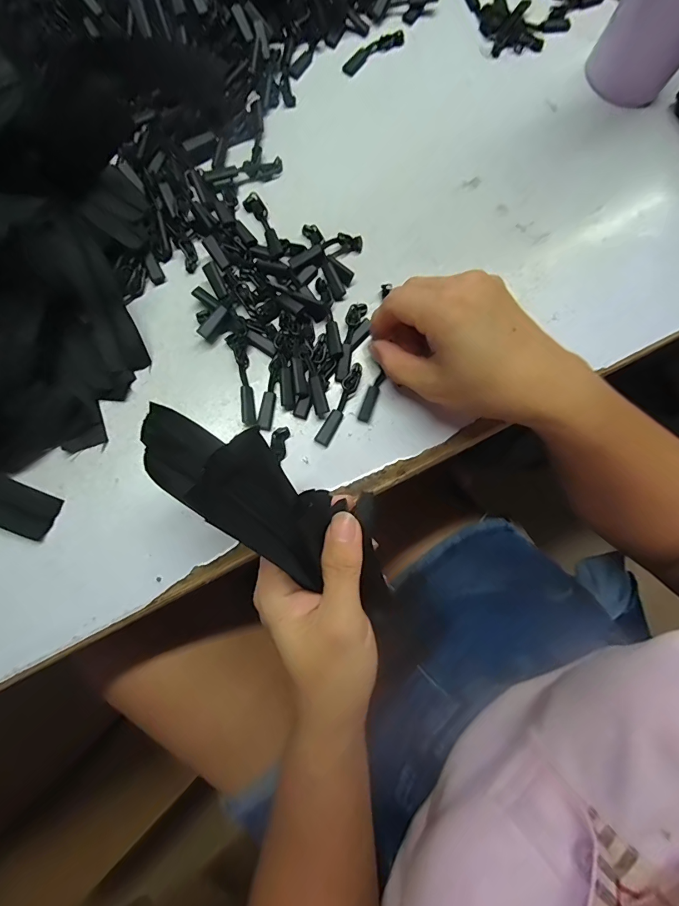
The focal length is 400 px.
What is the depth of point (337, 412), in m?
0.26
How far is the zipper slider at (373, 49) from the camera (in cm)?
31.6
